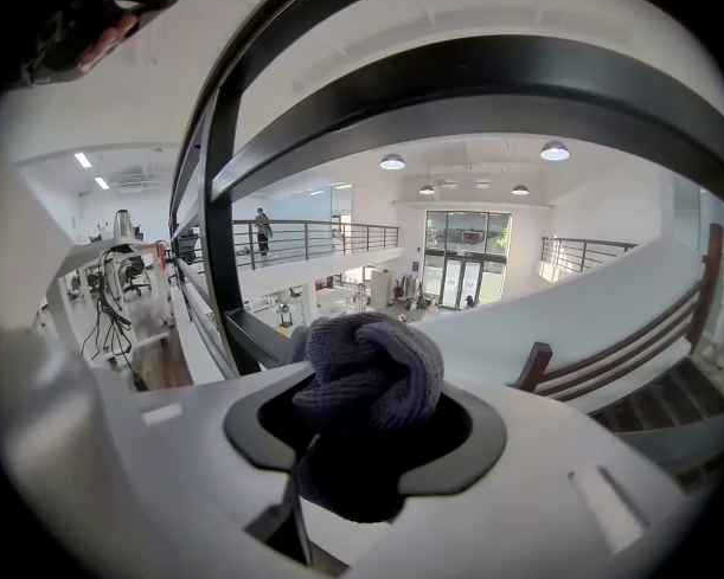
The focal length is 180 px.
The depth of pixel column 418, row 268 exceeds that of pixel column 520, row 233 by 6 feet.
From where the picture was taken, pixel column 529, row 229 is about 12 feet away.
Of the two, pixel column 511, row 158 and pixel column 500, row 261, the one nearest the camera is pixel column 511, row 158.
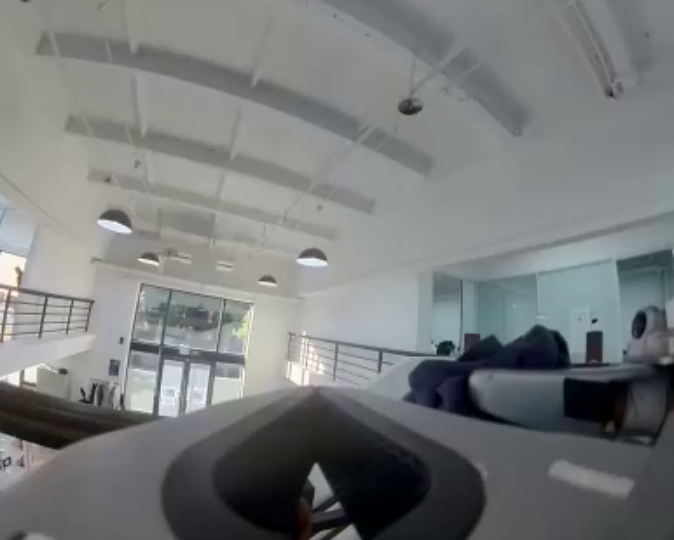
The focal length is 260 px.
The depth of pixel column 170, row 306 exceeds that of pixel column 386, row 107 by 9 feet.
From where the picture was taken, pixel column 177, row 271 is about 16 feet away.
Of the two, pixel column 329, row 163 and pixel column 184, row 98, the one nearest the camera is pixel column 184, row 98.
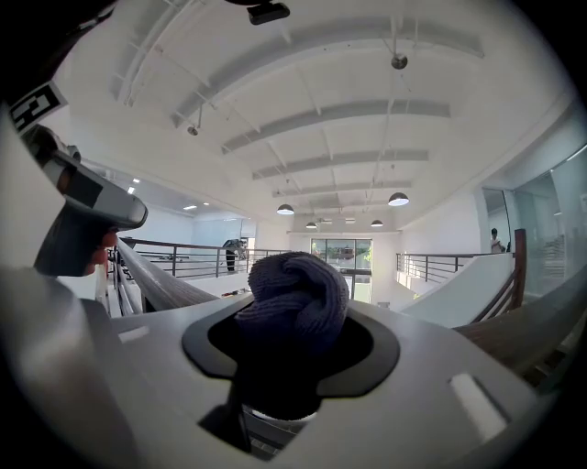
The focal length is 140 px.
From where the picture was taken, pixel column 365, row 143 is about 7 feet away.
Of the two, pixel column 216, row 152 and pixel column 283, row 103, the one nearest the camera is pixel column 283, row 103.
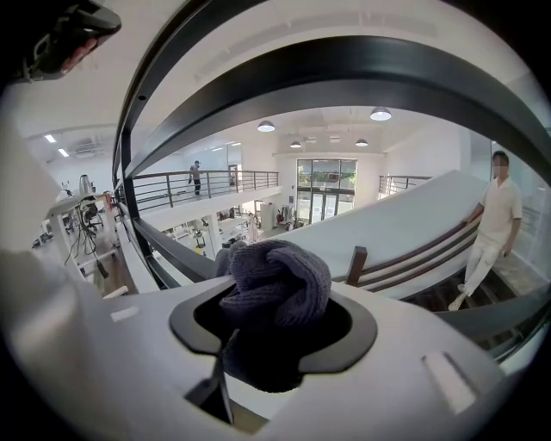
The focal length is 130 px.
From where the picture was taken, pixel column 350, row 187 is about 16 feet away.
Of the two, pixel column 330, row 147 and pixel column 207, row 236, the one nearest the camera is pixel column 330, row 147.
